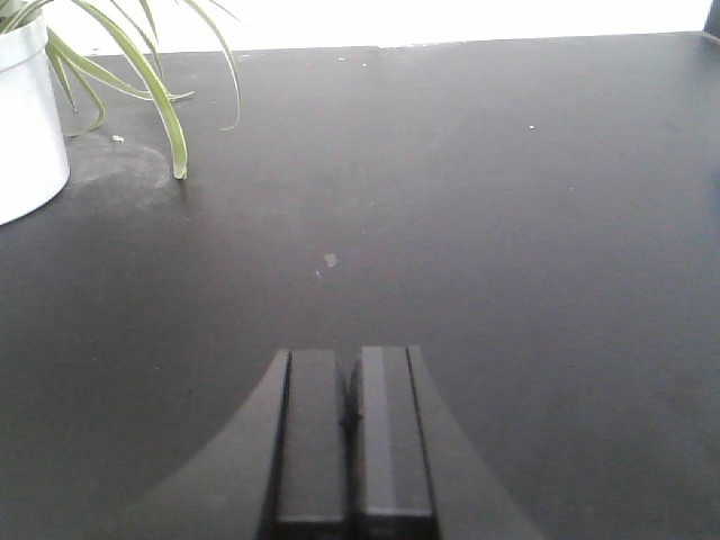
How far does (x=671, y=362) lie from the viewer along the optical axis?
0.294 metres

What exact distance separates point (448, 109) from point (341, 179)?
17.9 centimetres

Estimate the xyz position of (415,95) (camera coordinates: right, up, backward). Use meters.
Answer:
(0.073, 0.168, -0.615)

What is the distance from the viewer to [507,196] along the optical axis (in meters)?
0.435

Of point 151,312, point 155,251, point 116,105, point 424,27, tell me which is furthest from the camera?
point 424,27

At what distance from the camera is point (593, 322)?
1.051ft

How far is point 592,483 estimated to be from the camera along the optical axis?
242 mm

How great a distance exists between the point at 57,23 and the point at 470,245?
0.680 metres

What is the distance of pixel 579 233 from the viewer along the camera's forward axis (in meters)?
0.391

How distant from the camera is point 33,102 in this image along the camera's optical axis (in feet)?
1.339

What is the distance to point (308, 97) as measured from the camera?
2.043 ft

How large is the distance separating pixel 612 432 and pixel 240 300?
216mm

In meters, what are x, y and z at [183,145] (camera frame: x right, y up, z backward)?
(-0.148, 0.089, -0.492)

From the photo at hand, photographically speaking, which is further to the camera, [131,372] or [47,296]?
[47,296]

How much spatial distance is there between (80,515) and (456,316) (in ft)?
0.699

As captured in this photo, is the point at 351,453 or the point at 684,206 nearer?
the point at 351,453

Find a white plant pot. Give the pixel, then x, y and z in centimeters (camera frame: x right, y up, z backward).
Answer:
(23, 125), at (-23.9, 8.8, -40.5)

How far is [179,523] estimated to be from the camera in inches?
2.68
